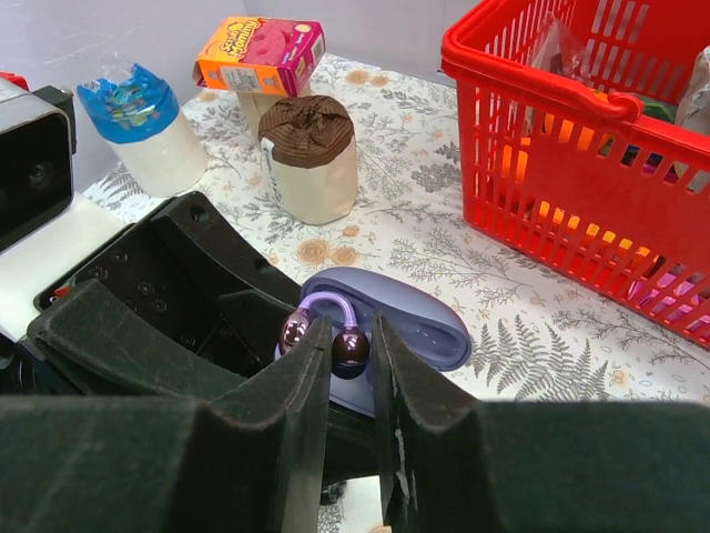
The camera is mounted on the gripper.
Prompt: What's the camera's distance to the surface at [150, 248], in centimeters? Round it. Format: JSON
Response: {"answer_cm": 16}

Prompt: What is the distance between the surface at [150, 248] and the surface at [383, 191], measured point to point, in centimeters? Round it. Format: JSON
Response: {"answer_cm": 45}

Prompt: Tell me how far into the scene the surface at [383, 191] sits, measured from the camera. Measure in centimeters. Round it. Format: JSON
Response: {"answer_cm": 59}

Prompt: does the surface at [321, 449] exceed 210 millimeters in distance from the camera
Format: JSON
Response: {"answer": false}

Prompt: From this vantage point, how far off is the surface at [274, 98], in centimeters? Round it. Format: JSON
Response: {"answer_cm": 56}

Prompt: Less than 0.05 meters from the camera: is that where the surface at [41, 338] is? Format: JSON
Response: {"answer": false}

